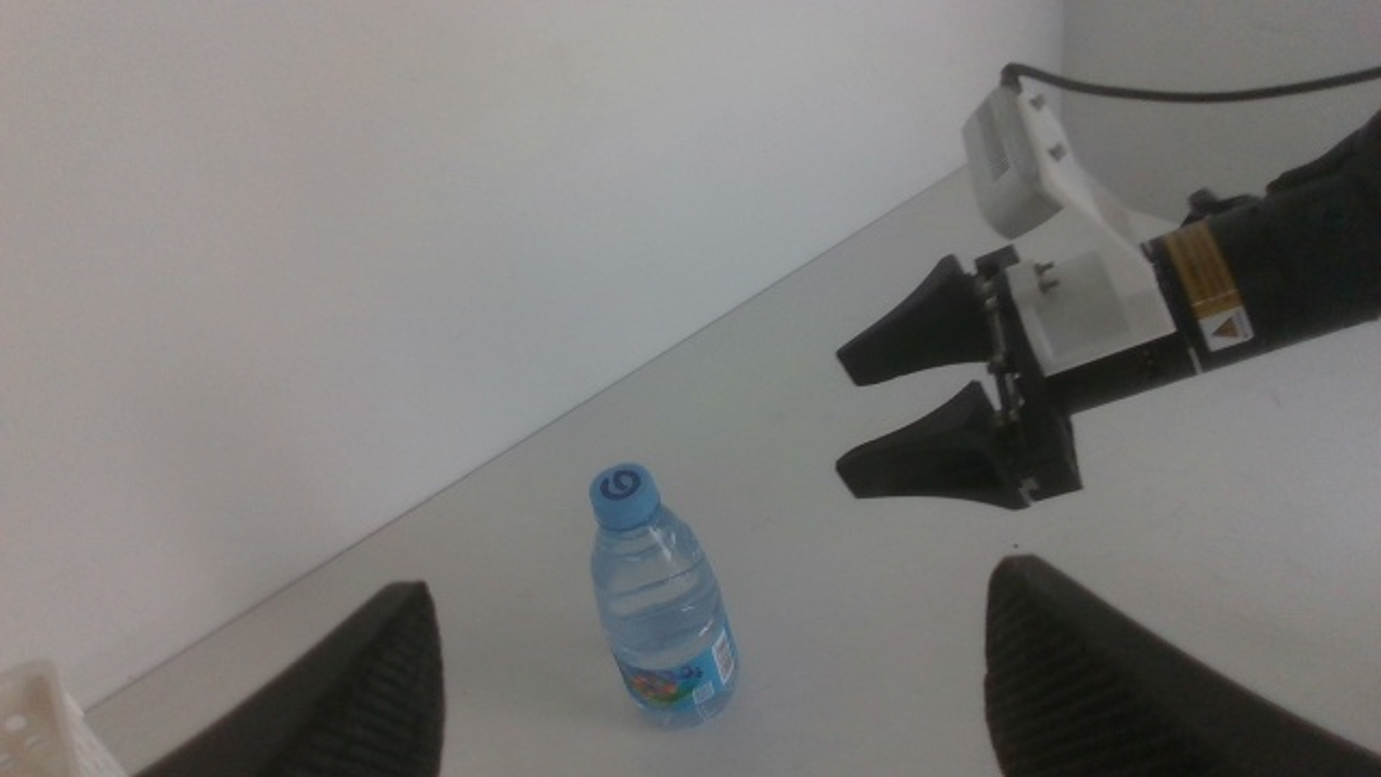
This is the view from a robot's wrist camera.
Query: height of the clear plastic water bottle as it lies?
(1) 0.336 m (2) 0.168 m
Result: (2)
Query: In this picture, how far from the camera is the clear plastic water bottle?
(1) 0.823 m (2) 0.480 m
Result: (2)
